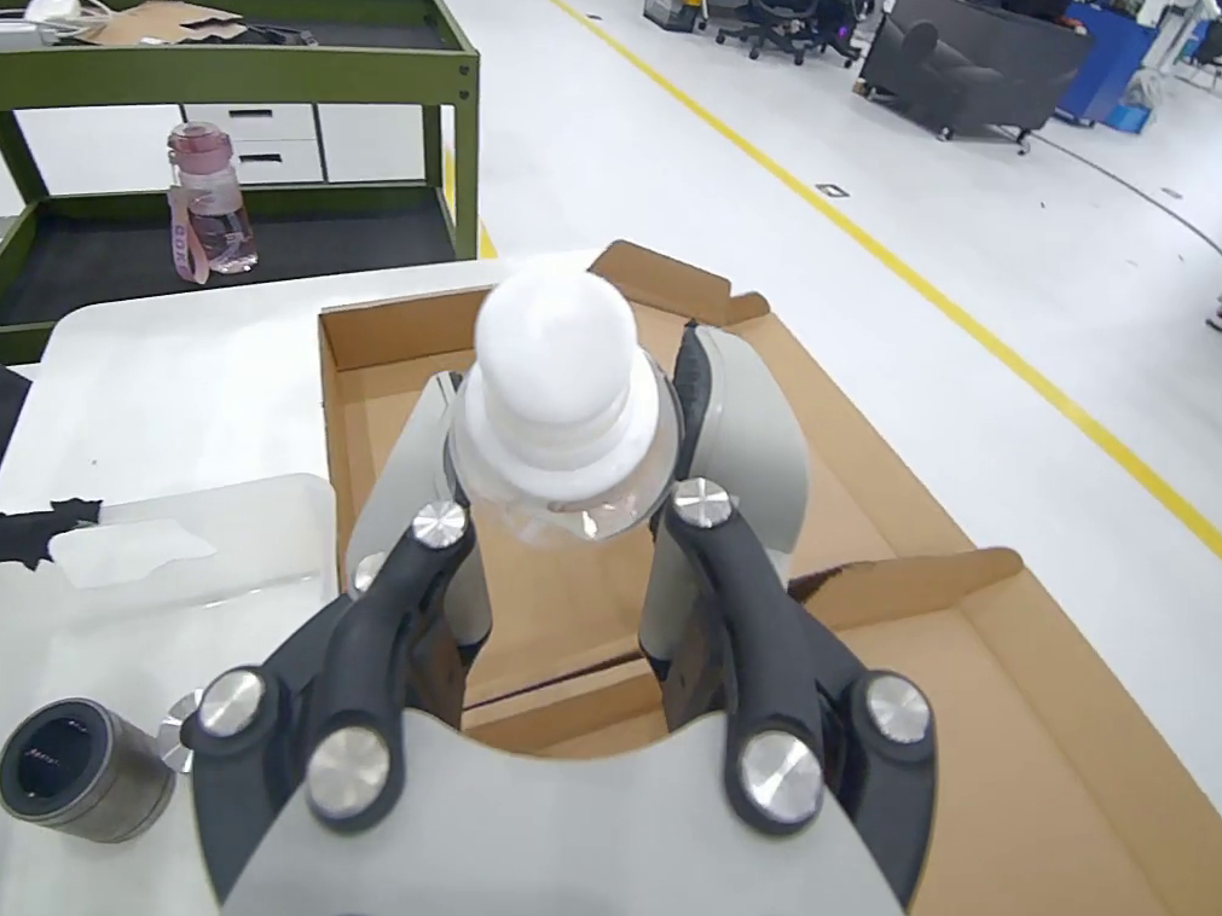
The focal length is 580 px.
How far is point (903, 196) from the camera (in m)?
2.43
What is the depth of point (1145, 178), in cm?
326.2
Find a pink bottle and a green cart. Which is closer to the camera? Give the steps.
Pink bottle: pixel (210, 212), depth ≈ 82.4 cm
Green cart: pixel (160, 85), depth ≈ 55.7 cm
Depths: 55.7 < 82.4
Answer: green cart
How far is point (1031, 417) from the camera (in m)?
1.49
